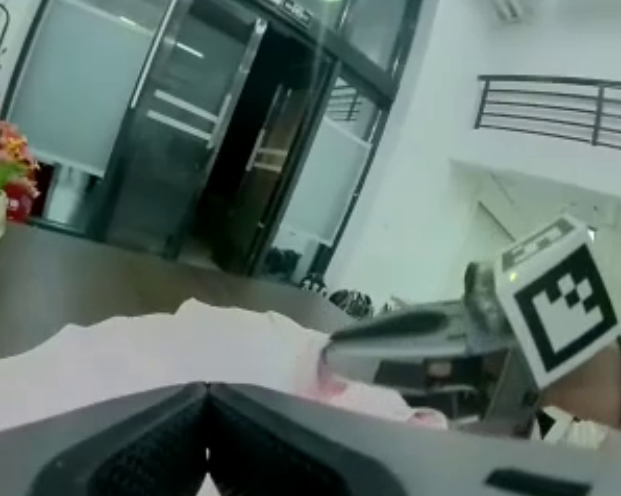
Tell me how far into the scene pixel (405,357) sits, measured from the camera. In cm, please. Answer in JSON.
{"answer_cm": 21.2}
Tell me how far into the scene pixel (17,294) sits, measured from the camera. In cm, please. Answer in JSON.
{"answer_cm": 25.9}
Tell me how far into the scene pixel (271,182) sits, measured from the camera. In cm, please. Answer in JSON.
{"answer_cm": 312.3}
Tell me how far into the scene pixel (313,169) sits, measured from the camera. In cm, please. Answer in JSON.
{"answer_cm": 331.0}
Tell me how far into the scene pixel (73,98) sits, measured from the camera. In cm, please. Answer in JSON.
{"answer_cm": 173.3}
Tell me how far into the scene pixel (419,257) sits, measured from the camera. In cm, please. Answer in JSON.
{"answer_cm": 440.2}
